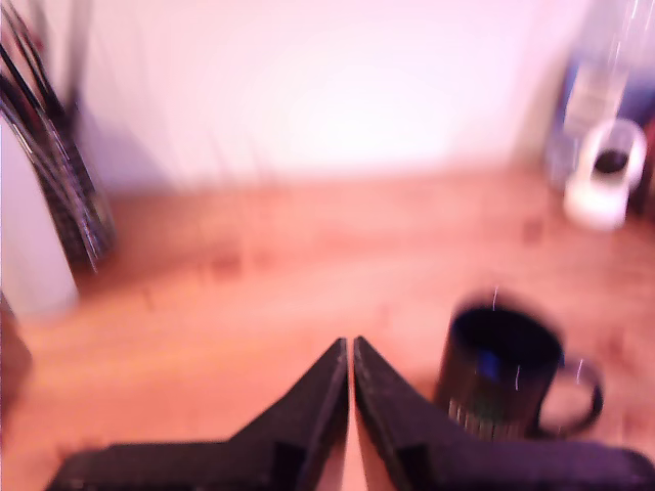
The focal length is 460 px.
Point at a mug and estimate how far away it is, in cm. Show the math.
Pixel: (504, 358)
Opposite edges: (448, 334), (576, 431)
Span in pixels = sqrt((576 - 448)**2 + (431 - 334)**2) = 161 px
True span ~ 12.9 cm
Distance = focal length * true span / span in pixels = 460 * 12.9 / 161 = 36.9 cm
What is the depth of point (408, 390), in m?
0.097
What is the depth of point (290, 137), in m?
0.731
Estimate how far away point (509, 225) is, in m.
0.669
